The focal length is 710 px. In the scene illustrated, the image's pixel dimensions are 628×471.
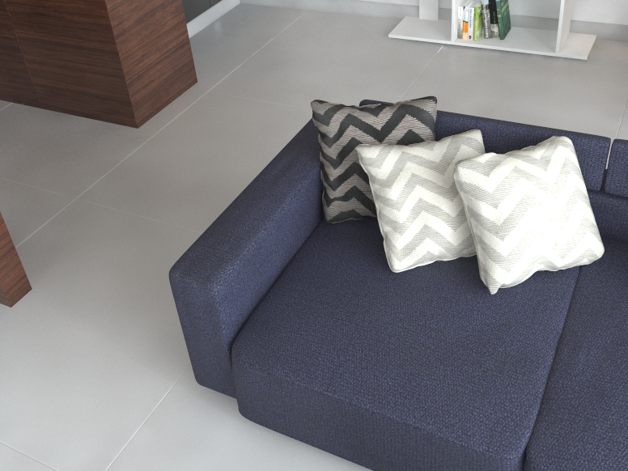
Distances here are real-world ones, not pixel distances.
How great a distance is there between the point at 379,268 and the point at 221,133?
164cm

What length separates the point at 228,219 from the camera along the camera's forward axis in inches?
85.1

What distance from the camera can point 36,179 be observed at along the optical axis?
338cm

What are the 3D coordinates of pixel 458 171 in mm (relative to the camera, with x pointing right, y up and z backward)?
(416, 186, -2061)

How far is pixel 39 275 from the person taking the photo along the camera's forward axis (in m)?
2.83

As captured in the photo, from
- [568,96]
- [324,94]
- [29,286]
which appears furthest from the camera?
[324,94]

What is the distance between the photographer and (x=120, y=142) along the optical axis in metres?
3.59

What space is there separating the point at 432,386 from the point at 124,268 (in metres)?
1.43

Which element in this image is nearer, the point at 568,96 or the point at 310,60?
the point at 568,96

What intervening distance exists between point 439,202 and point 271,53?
8.00ft

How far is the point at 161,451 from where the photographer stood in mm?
2158

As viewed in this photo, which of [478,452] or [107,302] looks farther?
[107,302]

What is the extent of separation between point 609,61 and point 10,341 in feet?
10.6

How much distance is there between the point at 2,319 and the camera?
2651 mm

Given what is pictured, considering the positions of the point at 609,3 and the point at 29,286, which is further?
the point at 609,3

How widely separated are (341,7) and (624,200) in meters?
2.94

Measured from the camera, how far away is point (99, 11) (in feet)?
10.8

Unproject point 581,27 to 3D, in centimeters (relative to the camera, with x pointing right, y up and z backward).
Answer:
(153, 119, -403)

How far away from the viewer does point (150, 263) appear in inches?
111

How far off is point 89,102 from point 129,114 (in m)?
0.27

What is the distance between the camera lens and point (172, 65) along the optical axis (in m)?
3.81

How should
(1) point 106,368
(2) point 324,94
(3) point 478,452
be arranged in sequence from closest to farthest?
1. (3) point 478,452
2. (1) point 106,368
3. (2) point 324,94

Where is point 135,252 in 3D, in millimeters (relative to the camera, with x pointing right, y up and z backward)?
(-720, -66, -2891)
